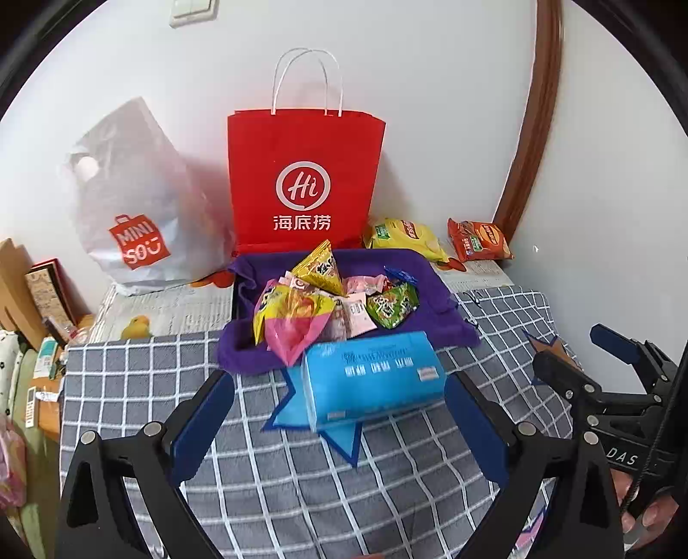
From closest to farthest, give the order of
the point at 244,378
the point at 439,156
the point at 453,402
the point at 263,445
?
the point at 453,402, the point at 263,445, the point at 244,378, the point at 439,156

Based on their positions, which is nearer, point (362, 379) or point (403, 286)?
point (362, 379)

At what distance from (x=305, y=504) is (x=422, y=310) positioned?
1.095 ft

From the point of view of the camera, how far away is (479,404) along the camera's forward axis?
0.080m

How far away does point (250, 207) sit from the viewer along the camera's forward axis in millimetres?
385

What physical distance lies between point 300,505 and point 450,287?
1.482 ft

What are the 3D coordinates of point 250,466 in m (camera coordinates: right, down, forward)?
(-0.094, 0.177, 0.228)

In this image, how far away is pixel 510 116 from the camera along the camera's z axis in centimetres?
44.8

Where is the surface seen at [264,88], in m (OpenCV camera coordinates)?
(-0.132, -0.370, 0.343)

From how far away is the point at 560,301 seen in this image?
500 mm

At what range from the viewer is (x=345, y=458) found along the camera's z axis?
0.250 m

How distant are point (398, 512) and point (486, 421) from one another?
0.221 metres

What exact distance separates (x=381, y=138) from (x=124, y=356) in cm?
48.7

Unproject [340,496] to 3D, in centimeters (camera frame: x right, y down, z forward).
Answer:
(0.1, 20.2, 21.6)

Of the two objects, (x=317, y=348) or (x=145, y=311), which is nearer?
(x=317, y=348)

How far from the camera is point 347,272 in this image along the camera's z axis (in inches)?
18.68

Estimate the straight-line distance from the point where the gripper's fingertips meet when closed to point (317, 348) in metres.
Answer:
0.157

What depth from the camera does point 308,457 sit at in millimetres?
246

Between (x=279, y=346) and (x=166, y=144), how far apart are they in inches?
12.79

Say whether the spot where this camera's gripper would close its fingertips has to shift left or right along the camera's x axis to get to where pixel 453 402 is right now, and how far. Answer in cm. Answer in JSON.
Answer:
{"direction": "right", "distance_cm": 4.9}

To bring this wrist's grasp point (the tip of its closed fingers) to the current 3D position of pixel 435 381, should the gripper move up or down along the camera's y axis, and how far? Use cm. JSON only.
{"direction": "down", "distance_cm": 5.7}

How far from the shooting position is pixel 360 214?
431 millimetres

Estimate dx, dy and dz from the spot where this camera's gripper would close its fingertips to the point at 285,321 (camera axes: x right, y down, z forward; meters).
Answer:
(-0.059, -0.009, 0.156)

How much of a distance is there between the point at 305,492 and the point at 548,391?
0.400 m

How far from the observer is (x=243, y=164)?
1.086 ft

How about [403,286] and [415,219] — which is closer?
[403,286]

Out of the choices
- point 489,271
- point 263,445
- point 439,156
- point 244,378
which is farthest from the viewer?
point 489,271
